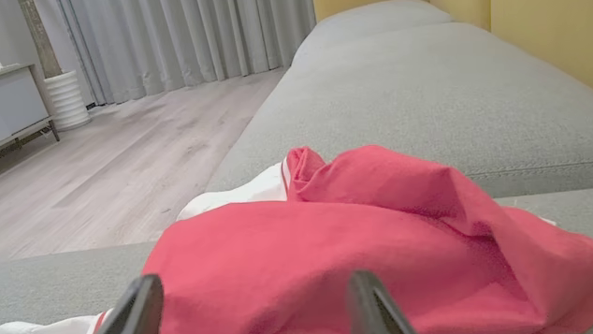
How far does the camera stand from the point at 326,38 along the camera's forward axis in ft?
5.599

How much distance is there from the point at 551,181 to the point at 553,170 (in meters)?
0.011

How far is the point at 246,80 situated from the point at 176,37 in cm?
71.1

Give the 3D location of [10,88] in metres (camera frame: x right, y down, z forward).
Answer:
(-1.569, -0.439, 2.491)

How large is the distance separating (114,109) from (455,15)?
8.362 feet

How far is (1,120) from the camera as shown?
2384 millimetres

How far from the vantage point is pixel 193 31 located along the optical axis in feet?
11.645

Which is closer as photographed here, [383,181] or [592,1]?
[383,181]

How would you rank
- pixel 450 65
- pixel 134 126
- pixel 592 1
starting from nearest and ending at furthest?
1. pixel 592 1
2. pixel 450 65
3. pixel 134 126

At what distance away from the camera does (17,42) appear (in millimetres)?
3059

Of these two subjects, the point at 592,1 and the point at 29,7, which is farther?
the point at 29,7

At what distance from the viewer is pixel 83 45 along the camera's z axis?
3.649 m

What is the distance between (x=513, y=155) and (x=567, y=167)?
0.053 m

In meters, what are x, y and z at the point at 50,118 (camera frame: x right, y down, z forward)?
(-1.505, -0.305, 2.783)

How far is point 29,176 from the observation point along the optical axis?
2206 millimetres

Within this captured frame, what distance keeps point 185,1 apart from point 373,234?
3572mm

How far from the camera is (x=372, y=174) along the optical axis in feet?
0.866

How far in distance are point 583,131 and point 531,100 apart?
10.0 centimetres

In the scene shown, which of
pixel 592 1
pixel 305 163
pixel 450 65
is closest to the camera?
pixel 305 163

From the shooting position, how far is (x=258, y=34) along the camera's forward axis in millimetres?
3505

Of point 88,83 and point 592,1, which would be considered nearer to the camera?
point 592,1

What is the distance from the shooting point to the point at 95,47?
3.652m

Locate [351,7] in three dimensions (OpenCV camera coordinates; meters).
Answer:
(0.273, -0.813, 2.614)
